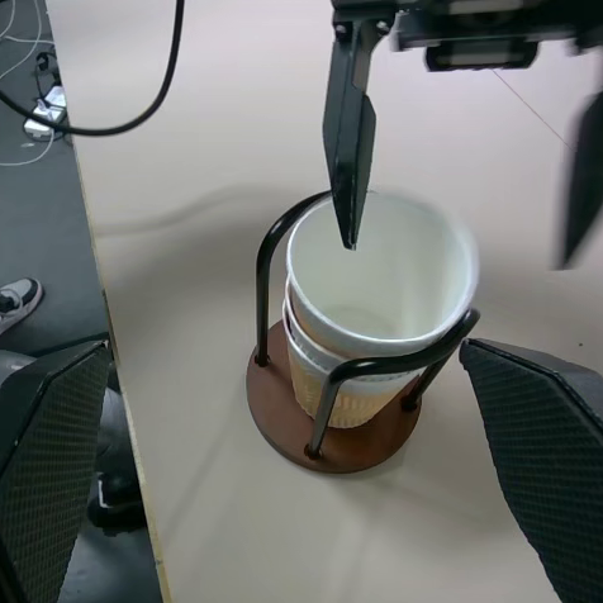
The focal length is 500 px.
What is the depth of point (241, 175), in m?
0.403
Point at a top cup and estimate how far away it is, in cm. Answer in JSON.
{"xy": [384, 298], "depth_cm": 24.1}
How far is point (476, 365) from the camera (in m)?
0.100
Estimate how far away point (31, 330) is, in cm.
114.0
